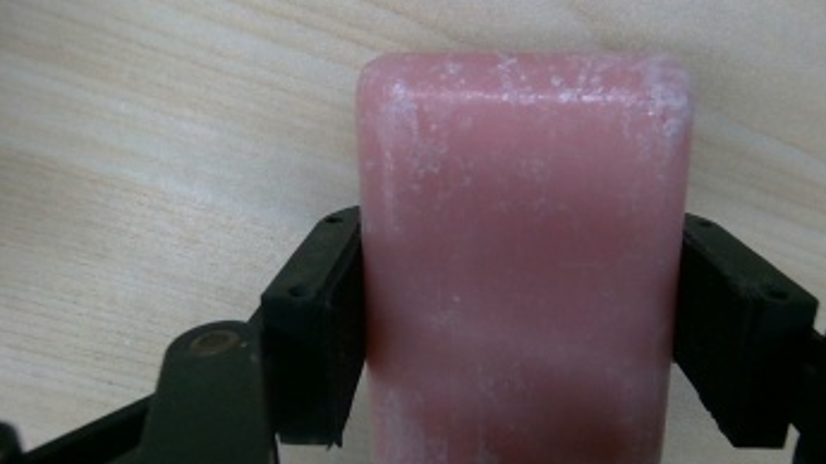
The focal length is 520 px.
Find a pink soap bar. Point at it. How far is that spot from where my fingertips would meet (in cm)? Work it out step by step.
Where the fingertips would meet: at (509, 242), depth: about 11.2 cm
Pink soap bar: at (523, 147), depth: about 7.1 cm
Forward = object depth - fingertip depth = 7.1 - 11.2 = -4.1 cm
Right of the fingertips: about -0.1 cm
Down from the fingertips: about -1.5 cm
Total distance = sqrt(forward^2 + right^2 + down^2) = sqrt((-4.1)^2 + (-0.1)^2 + (-1.5)^2) = 4.4 cm
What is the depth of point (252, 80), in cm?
10.6
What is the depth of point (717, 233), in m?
0.086
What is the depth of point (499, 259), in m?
0.075
